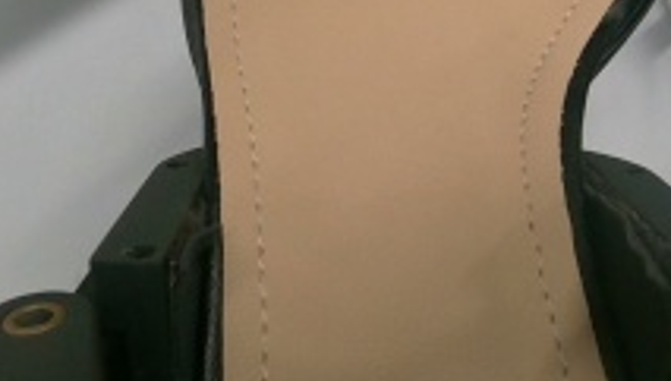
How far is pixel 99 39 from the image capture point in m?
0.209

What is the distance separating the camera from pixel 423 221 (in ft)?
0.260

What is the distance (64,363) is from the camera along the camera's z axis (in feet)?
0.209

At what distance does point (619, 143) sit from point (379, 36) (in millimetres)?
169

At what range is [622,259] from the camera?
0.077m

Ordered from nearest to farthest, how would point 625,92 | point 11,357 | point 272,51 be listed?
point 11,357 → point 272,51 → point 625,92

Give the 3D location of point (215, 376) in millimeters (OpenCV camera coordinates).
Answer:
(-13, 20, 74)

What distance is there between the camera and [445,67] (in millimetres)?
86

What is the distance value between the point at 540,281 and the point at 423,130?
0.023 meters

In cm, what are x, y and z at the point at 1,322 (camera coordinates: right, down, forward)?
(-3.4, 1.4, 7.0)

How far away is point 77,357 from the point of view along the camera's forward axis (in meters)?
0.064

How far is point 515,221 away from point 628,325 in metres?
0.017

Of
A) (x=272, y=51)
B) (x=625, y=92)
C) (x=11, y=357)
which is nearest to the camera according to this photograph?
(x=11, y=357)

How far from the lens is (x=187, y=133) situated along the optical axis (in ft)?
0.675

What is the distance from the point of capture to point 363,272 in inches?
3.04

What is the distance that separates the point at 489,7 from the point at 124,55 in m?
0.147

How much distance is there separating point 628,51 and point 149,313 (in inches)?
8.55

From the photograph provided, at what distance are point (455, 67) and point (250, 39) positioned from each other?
2.6cm

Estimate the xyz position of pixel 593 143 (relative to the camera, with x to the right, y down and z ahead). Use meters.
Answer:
(0.087, -0.016, 0.228)

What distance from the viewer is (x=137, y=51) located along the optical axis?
21.0cm

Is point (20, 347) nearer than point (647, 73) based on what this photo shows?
Yes

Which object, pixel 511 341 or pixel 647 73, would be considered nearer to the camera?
pixel 511 341
